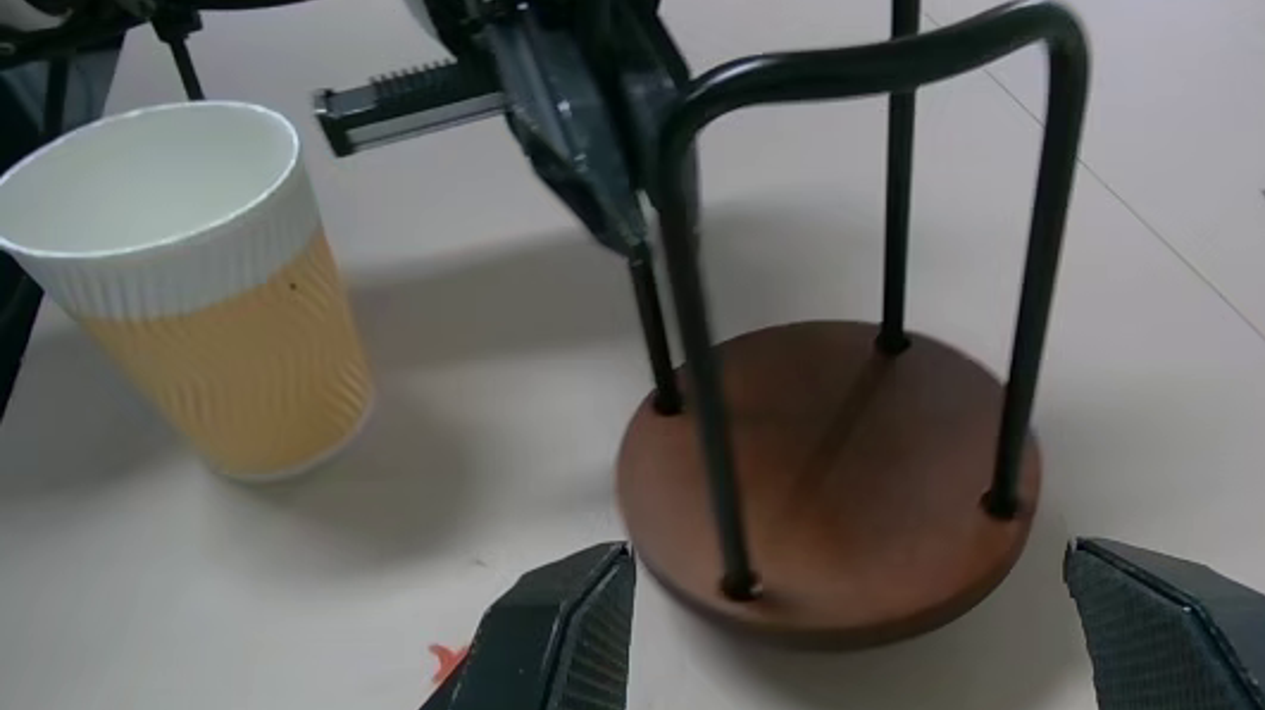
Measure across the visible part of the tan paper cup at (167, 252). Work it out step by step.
Actual span: about 10.2 cm
Endpoints: (126, 115), (236, 478)
Span in the image = sqrt((236 - 126)^2 + (478 - 115)^2) = 379 px
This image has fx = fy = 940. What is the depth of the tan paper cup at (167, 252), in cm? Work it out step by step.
Distance = focal length * actual span / span in the image = 940 * 10.2 / 379 = 25.3 cm
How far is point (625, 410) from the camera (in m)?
0.290
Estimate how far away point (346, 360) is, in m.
0.271
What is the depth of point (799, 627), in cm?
20.6
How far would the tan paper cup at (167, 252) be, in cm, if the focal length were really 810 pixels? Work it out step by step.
Distance = focal length * actual span / span in the image = 810 * 10.2 / 379 = 21.8 cm
